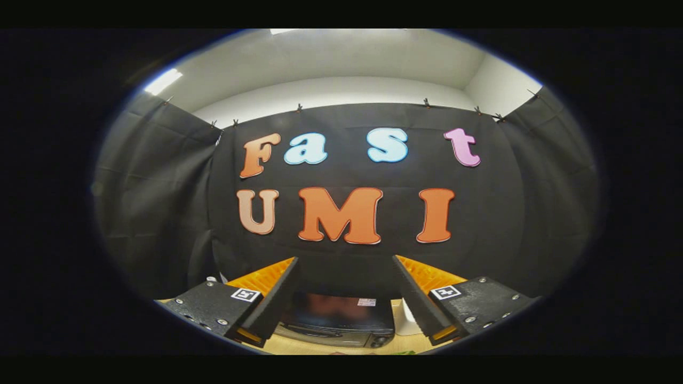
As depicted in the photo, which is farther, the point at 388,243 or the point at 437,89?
the point at 437,89

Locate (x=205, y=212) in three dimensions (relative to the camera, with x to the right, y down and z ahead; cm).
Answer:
(-94.3, 9.9, 88.7)

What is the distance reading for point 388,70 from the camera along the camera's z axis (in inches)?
63.67

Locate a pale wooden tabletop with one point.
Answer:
[299, 346]

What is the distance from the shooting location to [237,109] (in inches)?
67.77

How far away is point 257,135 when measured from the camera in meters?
0.869

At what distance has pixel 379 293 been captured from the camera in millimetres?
686

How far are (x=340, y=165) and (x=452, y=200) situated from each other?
1.743 feet

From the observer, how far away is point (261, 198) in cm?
82.7

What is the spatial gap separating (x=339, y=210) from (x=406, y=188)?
30.3 centimetres

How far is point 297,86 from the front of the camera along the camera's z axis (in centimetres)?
172.7

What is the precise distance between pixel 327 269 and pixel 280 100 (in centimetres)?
215.1

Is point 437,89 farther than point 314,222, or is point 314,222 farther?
point 437,89

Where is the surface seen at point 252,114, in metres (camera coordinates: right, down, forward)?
(-1.172, -1.213, 1.706)

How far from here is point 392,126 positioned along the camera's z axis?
2.429ft

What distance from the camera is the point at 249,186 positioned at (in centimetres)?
84.6

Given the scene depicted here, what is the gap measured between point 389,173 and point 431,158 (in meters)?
0.216

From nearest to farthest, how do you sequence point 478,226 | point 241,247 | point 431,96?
point 478,226 → point 241,247 → point 431,96
